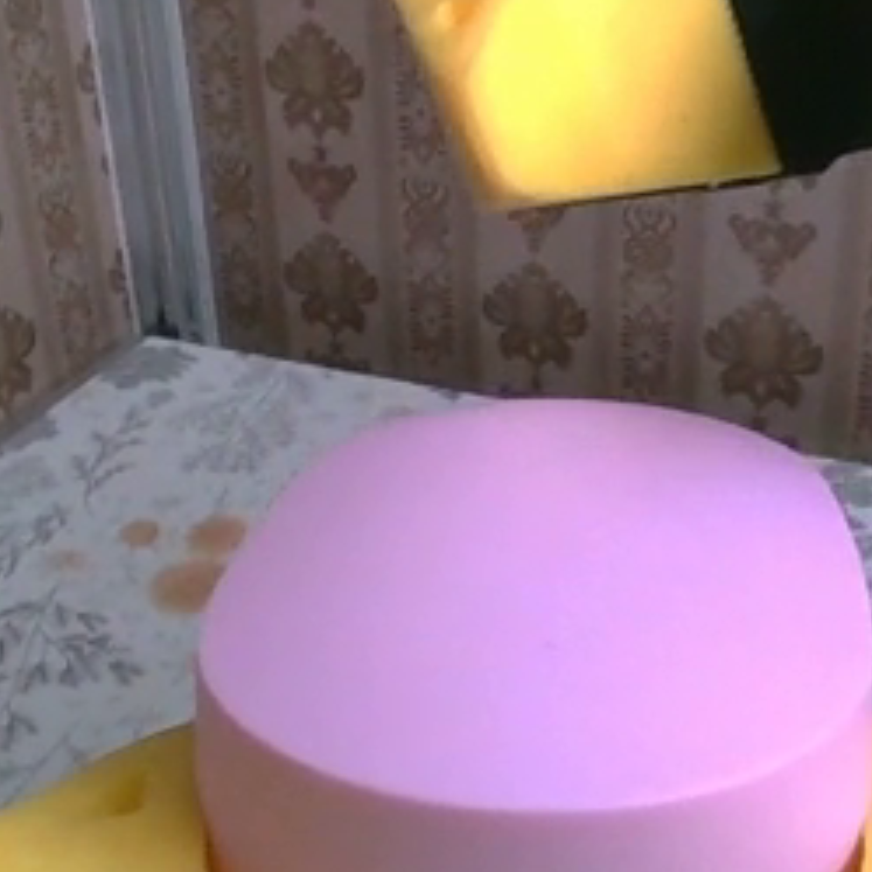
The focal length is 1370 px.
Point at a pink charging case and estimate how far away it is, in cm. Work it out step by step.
Position in the image: (537, 656)
Endpoints: (197, 772), (870, 772)
Apparent size = 870 - 197 = 673 px
Actual size: about 3.6 cm
Distance from the camera = focal length * actual size / apparent size = 1370 * 3.6 / 673 = 7.3 cm
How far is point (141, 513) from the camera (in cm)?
69.1
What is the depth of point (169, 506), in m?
0.70
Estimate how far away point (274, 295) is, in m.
0.91
